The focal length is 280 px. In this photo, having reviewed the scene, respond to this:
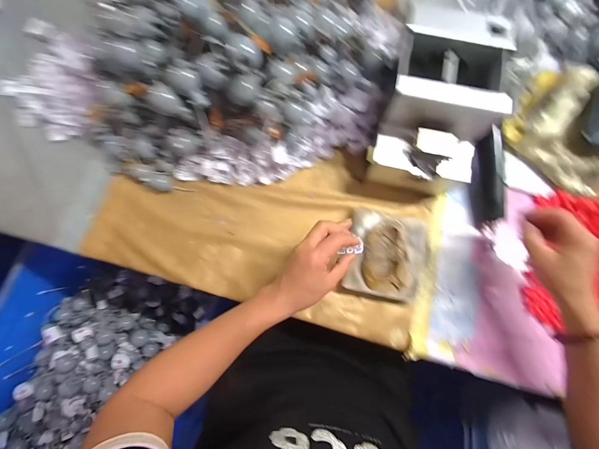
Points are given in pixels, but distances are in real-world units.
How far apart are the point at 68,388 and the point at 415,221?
75.7 centimetres

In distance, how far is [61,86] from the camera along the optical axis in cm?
44.5

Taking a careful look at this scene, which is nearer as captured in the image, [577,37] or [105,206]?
[105,206]

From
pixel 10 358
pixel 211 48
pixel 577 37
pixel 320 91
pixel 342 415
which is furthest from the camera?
pixel 10 358

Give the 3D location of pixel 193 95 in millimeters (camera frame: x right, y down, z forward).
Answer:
(-131, -159, 347)

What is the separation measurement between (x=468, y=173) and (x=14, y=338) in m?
0.900

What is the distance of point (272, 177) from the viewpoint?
431mm

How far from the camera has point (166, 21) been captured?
34.2 centimetres

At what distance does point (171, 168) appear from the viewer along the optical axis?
42.6 cm

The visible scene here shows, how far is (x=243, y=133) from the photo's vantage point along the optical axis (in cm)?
39.8

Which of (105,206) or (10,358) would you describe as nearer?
(105,206)

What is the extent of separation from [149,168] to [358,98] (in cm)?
32.8

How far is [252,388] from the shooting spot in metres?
0.355

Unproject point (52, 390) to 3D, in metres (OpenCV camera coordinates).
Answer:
(-0.554, 0.373, 0.630)

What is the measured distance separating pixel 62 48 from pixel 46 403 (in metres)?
0.744

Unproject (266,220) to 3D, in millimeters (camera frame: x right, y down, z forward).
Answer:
(-50, -6, 425)

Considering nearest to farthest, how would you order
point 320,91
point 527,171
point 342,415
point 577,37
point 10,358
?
point 342,415 < point 320,91 < point 527,171 < point 577,37 < point 10,358

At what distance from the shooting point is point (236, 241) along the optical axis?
1.372ft

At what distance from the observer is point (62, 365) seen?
60.0 centimetres

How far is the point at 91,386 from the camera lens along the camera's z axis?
23.29 inches

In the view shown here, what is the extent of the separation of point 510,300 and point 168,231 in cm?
51.9

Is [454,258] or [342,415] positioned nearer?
[342,415]

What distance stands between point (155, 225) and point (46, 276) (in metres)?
0.399
